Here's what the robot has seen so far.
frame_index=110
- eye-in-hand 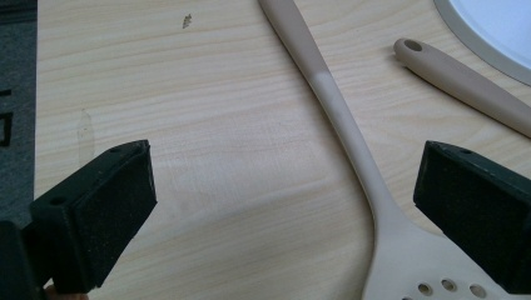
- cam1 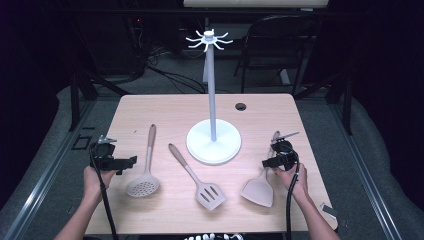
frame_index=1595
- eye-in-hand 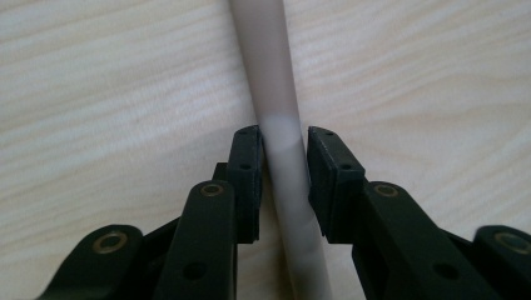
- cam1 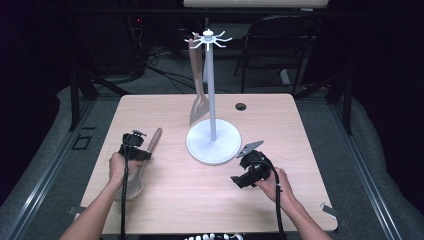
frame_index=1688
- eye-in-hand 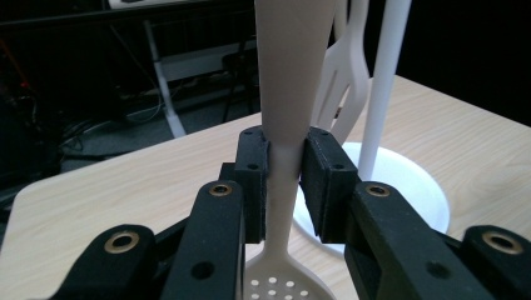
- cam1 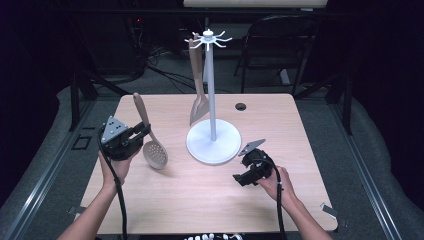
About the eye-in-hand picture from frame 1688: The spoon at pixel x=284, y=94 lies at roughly 83 mm from the camera.
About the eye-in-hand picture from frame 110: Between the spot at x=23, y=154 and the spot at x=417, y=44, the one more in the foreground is the spot at x=417, y=44.
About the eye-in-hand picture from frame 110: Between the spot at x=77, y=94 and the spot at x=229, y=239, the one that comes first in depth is the spot at x=229, y=239.
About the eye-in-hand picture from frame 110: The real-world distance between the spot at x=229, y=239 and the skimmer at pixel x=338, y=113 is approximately 101 mm.
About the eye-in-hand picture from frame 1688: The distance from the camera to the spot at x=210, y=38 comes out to 1787 mm.
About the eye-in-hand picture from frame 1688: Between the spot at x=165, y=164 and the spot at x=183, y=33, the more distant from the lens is the spot at x=183, y=33.
